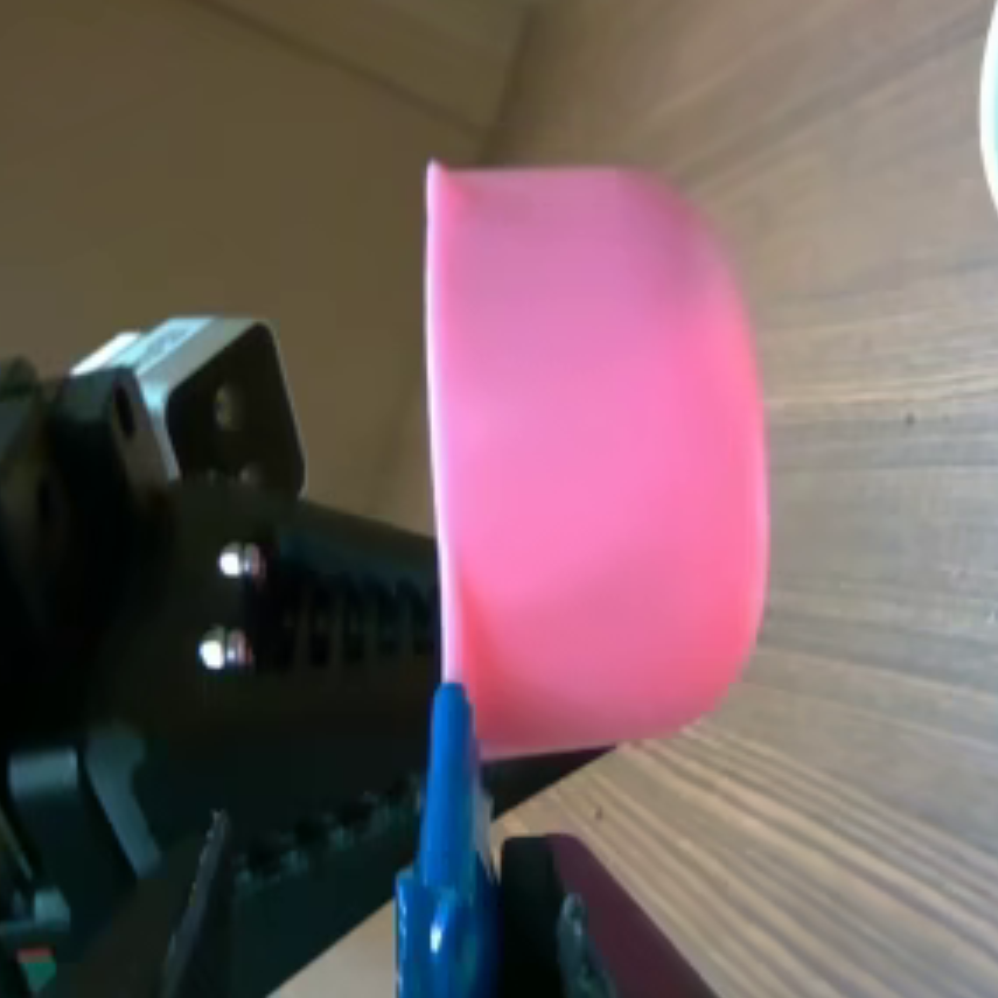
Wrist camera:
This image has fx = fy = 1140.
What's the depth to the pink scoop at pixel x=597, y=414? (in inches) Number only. 4.4
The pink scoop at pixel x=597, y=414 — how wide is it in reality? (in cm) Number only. 3.3
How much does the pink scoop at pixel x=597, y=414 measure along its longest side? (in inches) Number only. 2.5
